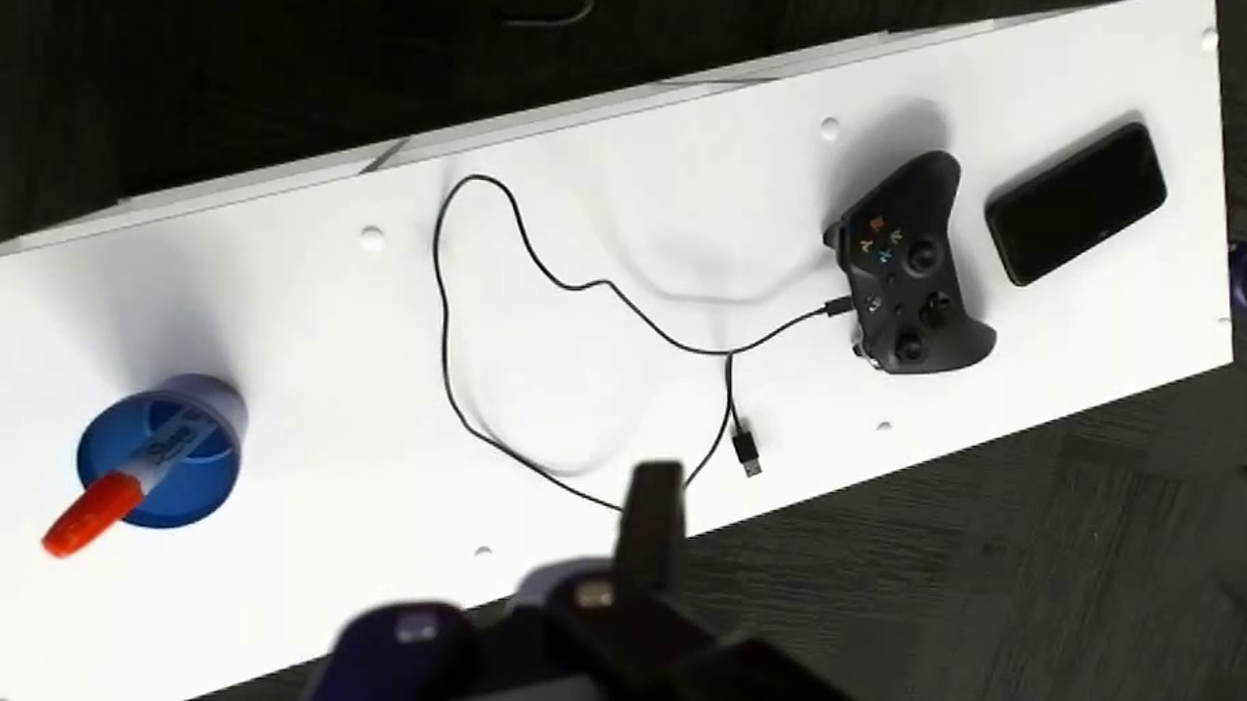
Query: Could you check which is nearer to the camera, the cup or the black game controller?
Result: It looks like the cup is nearer.
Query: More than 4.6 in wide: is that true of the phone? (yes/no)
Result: No.
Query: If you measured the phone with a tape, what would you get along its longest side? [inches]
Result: Approximately 5.6 in.
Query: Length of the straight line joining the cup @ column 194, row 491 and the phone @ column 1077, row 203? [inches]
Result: Around 23.9 in, point to point.
